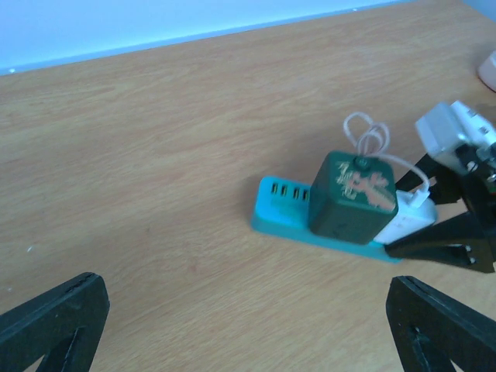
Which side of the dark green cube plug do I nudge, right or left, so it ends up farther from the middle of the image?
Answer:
left
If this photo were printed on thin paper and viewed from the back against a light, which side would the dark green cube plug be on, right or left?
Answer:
left
